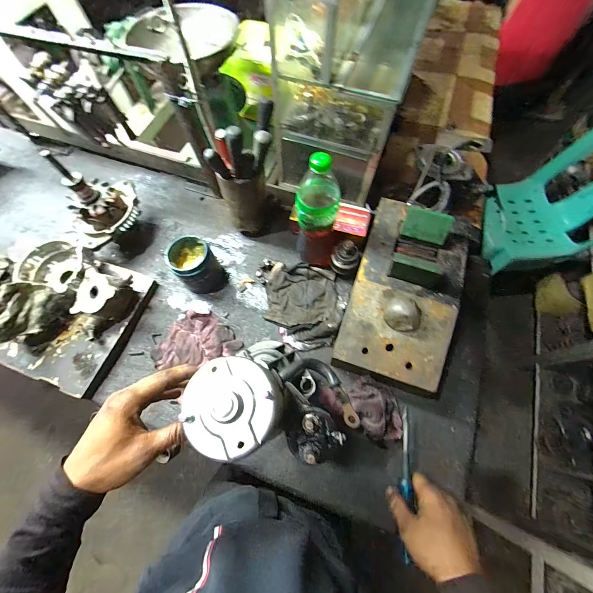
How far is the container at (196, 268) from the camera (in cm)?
61.0
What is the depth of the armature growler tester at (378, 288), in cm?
51.2
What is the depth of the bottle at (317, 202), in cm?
53.0
